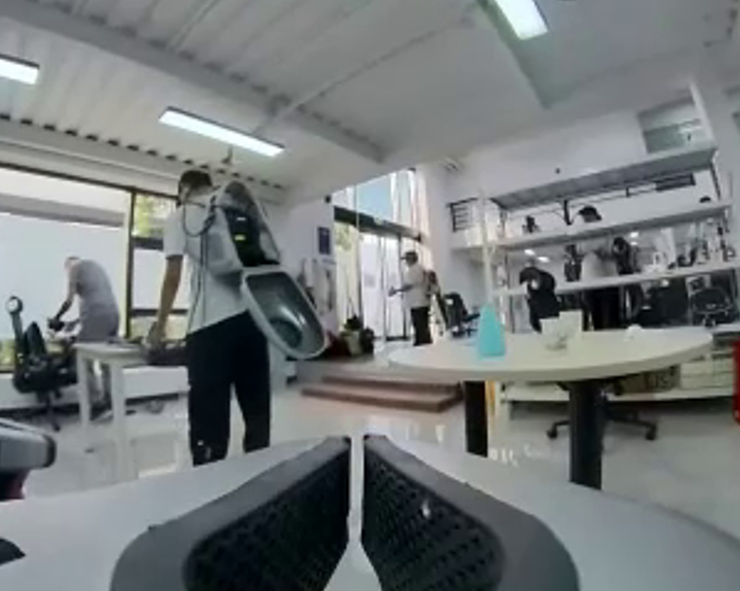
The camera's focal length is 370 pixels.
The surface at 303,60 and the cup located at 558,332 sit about 2.69 meters from each other.
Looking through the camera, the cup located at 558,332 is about 0.95 meters away.
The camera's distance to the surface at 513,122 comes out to 3.35 meters.
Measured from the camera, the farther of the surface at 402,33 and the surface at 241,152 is the surface at 241,152.
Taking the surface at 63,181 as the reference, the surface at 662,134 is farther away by 2.68 meters.
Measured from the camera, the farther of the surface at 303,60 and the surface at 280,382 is the surface at 280,382.
